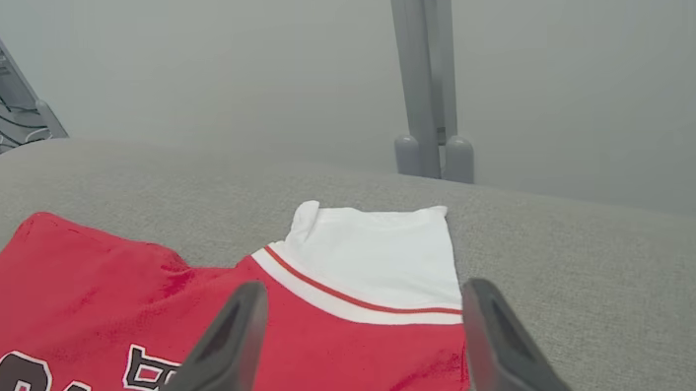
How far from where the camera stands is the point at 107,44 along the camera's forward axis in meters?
0.893

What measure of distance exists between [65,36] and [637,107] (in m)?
0.950

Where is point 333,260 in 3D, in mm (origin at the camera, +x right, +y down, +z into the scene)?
(-10, 44, 323)

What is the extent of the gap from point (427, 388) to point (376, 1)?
0.498 metres

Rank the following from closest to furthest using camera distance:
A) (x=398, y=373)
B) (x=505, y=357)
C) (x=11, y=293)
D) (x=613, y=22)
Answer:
1. (x=505, y=357)
2. (x=398, y=373)
3. (x=11, y=293)
4. (x=613, y=22)

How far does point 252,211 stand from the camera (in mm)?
416

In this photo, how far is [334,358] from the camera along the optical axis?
0.255 meters

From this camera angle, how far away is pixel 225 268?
0.332 meters

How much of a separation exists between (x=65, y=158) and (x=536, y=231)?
511mm

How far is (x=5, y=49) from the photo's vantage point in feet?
3.405

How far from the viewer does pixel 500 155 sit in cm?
64.0

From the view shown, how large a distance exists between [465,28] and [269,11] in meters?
0.272

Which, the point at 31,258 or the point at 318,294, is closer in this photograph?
the point at 318,294

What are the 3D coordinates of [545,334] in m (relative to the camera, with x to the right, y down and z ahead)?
(0.107, 0.075, 0.254)

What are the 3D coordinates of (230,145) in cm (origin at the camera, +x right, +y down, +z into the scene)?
(-21.3, -8.9, 89.6)

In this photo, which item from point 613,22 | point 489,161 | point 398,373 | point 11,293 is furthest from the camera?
point 489,161

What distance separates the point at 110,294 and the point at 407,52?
1.474ft

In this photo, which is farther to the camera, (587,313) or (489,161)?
(489,161)

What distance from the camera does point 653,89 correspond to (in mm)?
502

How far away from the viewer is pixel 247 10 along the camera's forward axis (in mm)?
708

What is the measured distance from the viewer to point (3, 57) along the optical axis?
1.479 m

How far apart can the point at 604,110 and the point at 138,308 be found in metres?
0.505

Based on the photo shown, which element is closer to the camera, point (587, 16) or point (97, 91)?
point (587, 16)
